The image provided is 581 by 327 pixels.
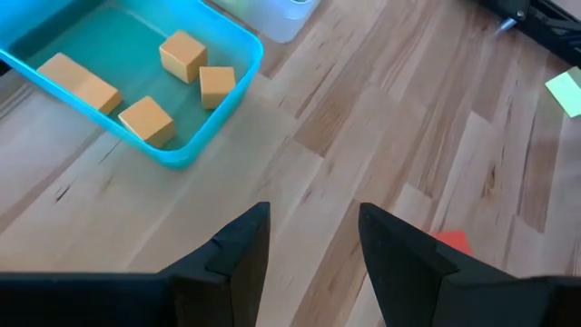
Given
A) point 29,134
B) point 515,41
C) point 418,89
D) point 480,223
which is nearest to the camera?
point 29,134

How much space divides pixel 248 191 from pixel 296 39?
0.626ft

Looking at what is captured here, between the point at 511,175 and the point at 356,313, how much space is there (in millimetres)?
260

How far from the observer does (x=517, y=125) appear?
38.5cm

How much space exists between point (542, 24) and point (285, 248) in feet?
1.67

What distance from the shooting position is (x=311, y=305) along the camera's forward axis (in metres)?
0.25

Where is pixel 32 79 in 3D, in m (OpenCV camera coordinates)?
(-0.222, -0.074, 0.248)

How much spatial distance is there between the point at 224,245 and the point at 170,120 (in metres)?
0.20

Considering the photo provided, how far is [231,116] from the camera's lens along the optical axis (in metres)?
0.29

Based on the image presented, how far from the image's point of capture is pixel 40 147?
0.24m

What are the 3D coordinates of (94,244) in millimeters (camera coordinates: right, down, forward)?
(-153, 61, 225)

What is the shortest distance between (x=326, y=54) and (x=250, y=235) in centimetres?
31.2

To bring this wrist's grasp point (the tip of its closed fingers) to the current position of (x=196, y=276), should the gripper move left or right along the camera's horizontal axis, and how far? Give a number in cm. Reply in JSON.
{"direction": "left", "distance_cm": 2.8}

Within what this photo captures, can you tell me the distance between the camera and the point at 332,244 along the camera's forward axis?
0.894ft

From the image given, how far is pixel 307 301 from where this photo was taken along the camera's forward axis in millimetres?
251

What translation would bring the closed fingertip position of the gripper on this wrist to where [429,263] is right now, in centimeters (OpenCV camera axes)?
(2.0, 0.2, -4.5)

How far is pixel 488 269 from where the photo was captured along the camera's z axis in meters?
0.06

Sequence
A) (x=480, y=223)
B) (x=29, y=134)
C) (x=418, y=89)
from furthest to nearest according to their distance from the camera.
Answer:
(x=418, y=89)
(x=480, y=223)
(x=29, y=134)

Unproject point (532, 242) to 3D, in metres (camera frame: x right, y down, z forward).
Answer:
(0.272, 0.086, 0.329)

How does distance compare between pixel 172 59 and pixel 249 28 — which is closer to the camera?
pixel 172 59

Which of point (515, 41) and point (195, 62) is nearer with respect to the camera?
point (195, 62)

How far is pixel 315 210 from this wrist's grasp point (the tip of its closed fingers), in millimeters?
172

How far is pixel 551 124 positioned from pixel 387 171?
280 millimetres

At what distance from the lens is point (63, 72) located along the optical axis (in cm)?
24.6

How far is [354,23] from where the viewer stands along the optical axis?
0.37m

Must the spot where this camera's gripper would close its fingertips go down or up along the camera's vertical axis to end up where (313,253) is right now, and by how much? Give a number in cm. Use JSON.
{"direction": "down", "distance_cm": 6.0}

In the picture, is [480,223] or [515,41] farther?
[515,41]
